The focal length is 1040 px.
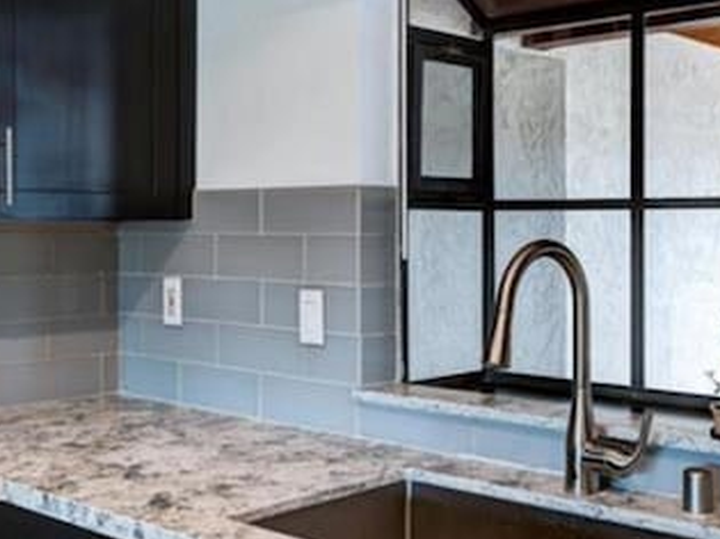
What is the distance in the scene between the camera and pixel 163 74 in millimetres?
2479

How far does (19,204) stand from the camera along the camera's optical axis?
2235mm

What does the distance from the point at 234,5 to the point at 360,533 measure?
4.11 ft

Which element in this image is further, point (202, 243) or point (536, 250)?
point (202, 243)

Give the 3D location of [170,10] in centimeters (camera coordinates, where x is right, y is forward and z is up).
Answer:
(-45, 248, 62)

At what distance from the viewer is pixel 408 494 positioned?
75.8 inches

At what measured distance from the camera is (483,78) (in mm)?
2327

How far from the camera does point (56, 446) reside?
2.13 metres

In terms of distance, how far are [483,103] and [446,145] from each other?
134 mm

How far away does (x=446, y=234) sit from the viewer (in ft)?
7.49

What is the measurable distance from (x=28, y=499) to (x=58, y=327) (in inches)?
34.1

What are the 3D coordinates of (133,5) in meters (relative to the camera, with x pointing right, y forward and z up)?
(-0.52, 2.41, 0.61)

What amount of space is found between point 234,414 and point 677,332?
1023 mm

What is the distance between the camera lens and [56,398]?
8.63ft

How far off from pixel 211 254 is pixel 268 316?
0.79ft

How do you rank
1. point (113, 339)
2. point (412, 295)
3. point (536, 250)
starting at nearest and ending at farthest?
1. point (536, 250)
2. point (412, 295)
3. point (113, 339)

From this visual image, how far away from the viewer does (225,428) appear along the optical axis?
231cm

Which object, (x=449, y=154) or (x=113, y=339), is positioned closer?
(x=449, y=154)

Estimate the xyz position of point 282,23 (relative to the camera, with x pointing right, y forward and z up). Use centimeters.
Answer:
(-17, 232, 55)

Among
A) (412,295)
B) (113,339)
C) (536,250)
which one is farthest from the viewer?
(113,339)

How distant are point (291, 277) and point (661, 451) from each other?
931 millimetres

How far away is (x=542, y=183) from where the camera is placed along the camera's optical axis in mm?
2242

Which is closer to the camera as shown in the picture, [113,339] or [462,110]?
[462,110]
